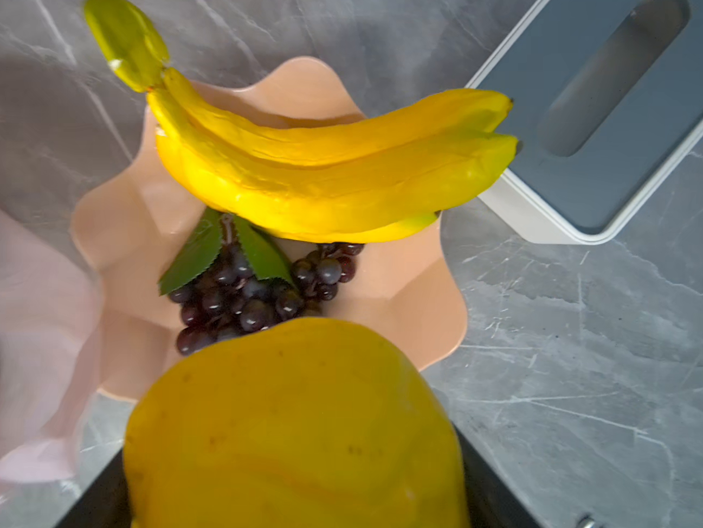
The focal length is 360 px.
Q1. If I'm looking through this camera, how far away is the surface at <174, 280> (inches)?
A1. approx. 9.2 inches

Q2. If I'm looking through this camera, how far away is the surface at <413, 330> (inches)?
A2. approx. 10.2 inches

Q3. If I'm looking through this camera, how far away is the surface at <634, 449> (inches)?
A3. approx. 12.6 inches

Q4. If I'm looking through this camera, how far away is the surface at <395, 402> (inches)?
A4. approx. 3.0 inches

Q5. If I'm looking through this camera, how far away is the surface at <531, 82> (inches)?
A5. approx. 9.6 inches

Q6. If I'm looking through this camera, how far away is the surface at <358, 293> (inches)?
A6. approx. 11.4 inches

